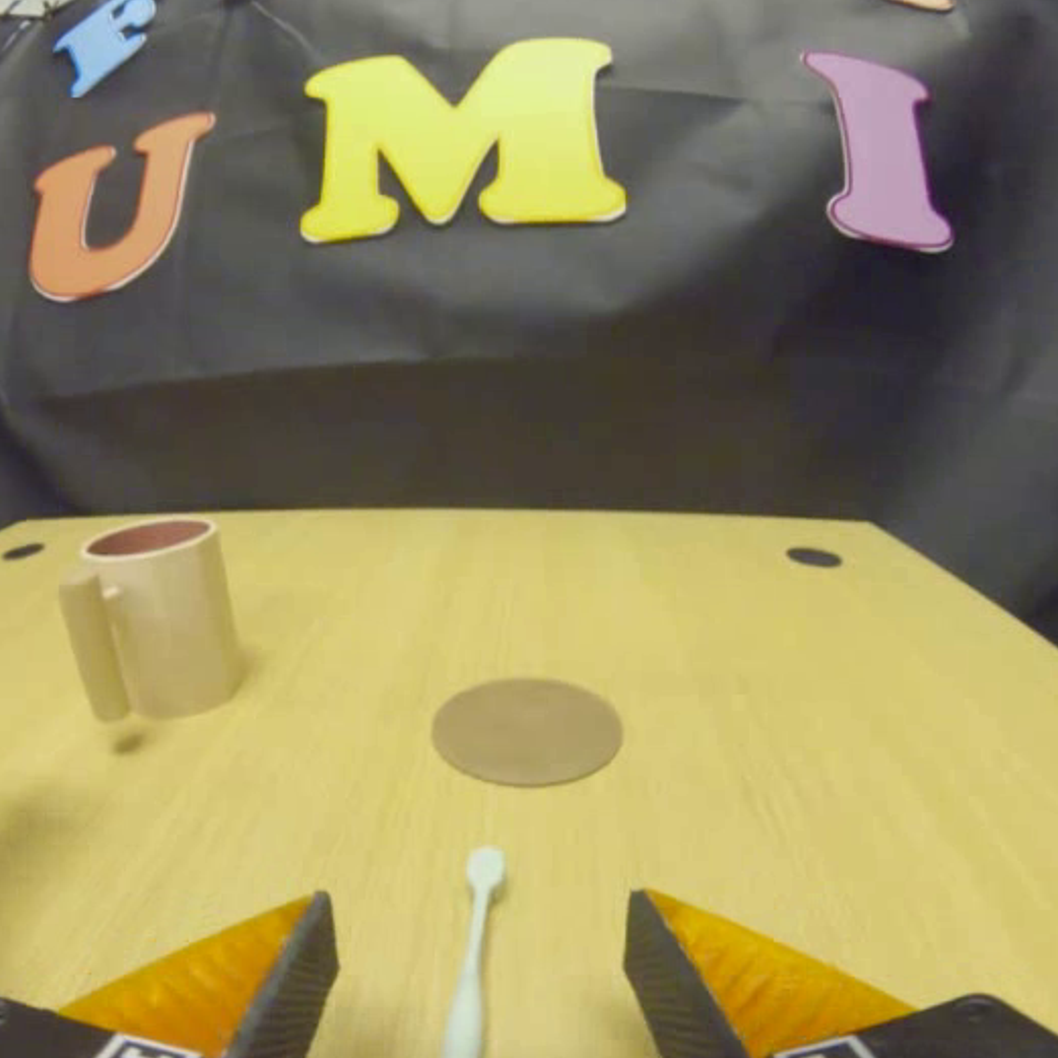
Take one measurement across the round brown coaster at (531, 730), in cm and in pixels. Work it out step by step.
Actual span ≈ 9.2 cm
Edges: (433, 732), (620, 732)
Apparent span = 620 − 433 = 187 px
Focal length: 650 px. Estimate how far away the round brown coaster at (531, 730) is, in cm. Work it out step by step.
Depth = focal length × actual span ÷ apparent span = 650 × 9.2 ÷ 187 = 32.0 cm
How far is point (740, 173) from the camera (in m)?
0.47
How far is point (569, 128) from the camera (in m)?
0.50
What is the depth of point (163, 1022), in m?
0.08
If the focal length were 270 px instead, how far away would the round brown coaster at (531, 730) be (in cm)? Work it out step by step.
Depth = focal length × actual span ÷ apparent span = 270 × 9.2 ÷ 187 = 13.3 cm
